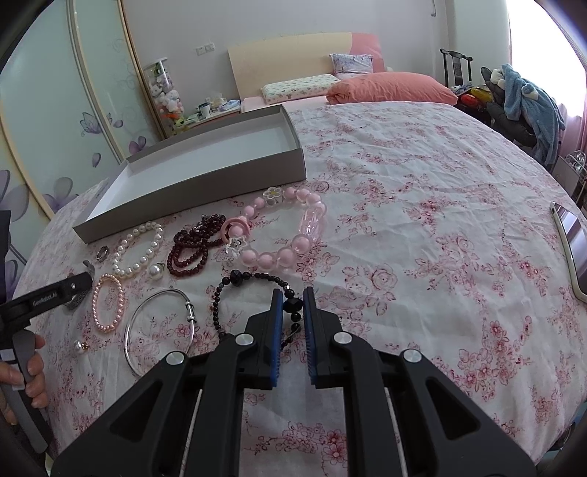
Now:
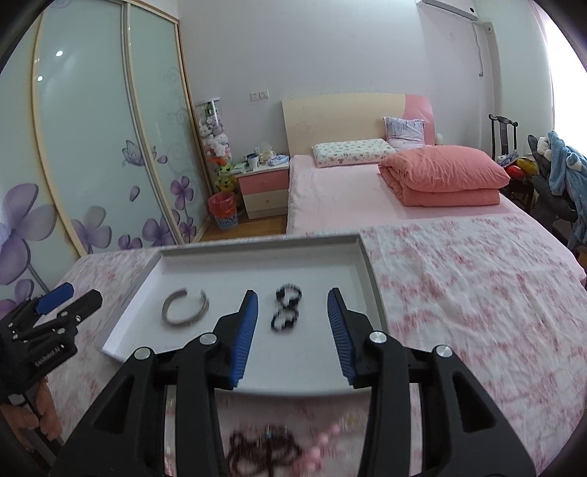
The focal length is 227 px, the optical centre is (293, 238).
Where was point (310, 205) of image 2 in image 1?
hidden
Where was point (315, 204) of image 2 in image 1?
hidden
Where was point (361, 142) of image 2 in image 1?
[308, 79]
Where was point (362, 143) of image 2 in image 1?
[310, 79]
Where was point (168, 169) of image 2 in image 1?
[124, 132]
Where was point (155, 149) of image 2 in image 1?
[110, 115]
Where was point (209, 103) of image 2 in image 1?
[157, 63]
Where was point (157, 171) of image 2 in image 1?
[115, 136]
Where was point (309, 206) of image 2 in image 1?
hidden
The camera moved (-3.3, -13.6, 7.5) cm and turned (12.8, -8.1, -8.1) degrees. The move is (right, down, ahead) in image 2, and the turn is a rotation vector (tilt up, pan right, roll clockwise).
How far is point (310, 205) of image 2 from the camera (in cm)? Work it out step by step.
In image 1: hidden, so can't triangulate
Depth ≈ 117.2 cm
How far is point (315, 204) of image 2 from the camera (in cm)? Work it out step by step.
In image 1: hidden, so can't triangulate
Depth ≈ 117.3 cm
